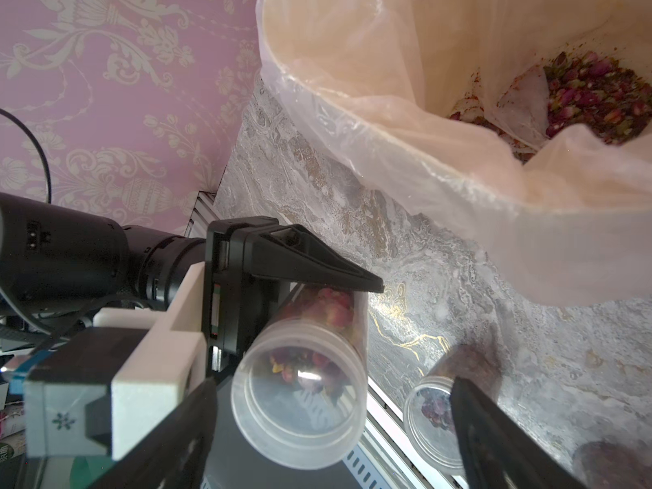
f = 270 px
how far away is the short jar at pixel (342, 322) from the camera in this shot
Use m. The camera is 0.126 m from the short jar at pixel (342, 322).
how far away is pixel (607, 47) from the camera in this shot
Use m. The camera is 0.243 m from pixel (607, 47).
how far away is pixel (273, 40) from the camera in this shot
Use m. The camera is 0.144 m from pixel (273, 40).
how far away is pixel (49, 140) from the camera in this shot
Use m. The camera is 0.460 m from pixel (49, 140).
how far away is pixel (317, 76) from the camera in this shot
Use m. The camera is 0.127 m from pixel (317, 76).
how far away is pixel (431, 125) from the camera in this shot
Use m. The camera is 0.100 m from pixel (431, 125).
